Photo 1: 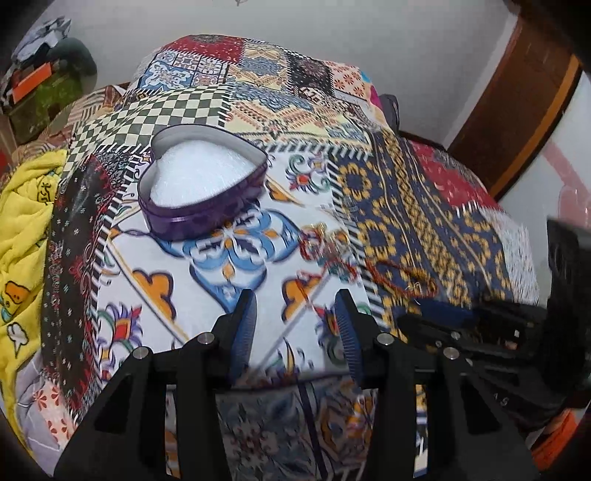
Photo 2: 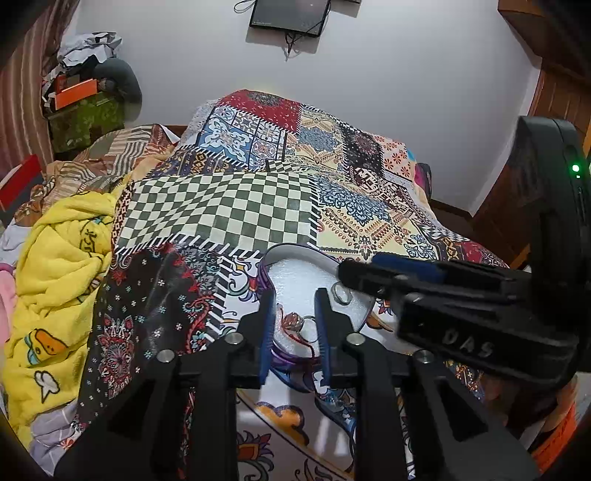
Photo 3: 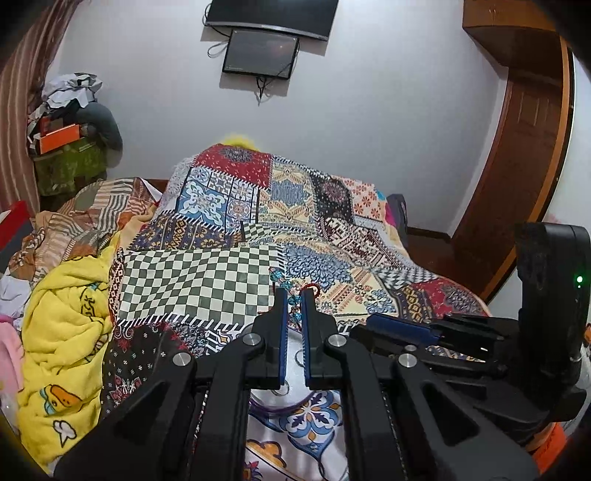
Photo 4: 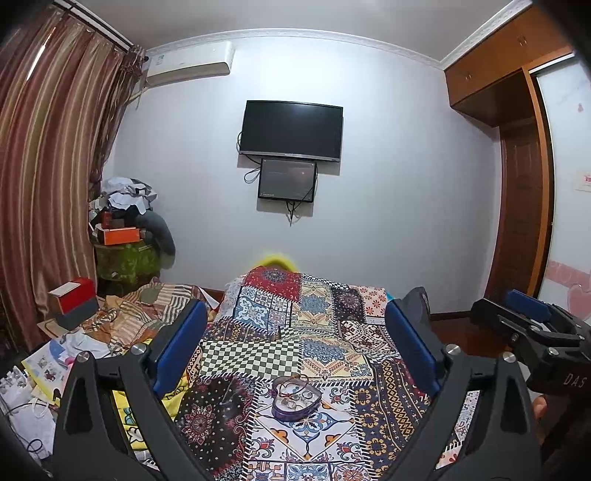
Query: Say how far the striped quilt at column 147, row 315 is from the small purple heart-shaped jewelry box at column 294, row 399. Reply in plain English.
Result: roughly 83.3 cm
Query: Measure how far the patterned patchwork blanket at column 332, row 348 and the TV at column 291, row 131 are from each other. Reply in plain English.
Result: Around 142.0 cm, point to point.
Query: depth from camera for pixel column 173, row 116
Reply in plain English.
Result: Estimated at 153.4 cm.
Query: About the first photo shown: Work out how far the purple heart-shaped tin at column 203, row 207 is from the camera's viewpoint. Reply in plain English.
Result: Estimated at 13.1 cm.
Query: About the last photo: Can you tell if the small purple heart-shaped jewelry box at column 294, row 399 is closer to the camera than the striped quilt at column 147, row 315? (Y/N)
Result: Y
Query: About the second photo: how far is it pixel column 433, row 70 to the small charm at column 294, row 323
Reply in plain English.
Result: Around 168.1 cm, point to point.
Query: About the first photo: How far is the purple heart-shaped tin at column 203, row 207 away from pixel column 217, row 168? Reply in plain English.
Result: approx 4.6 cm
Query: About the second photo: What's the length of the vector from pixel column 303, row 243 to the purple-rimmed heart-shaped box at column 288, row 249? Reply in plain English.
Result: I'd say 4.9 cm.
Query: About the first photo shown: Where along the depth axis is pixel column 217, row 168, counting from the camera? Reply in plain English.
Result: It's roughly 16.1 cm from the lens.
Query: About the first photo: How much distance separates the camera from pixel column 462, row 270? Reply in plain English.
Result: The depth is 17.7 cm.
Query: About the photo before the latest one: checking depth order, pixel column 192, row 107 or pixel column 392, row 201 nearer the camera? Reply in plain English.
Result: Going with pixel column 192, row 107.
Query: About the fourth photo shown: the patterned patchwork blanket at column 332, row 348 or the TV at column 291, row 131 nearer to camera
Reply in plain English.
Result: It's the patterned patchwork blanket.
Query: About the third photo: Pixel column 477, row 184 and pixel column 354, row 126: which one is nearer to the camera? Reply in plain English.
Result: Pixel column 354, row 126 is closest.
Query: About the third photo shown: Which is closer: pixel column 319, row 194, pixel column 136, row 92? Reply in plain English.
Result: Pixel column 319, row 194 is closer.
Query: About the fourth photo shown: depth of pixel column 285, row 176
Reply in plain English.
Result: That's 154.7 cm.
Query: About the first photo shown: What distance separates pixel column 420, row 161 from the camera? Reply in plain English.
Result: Looks like 28.0 cm.
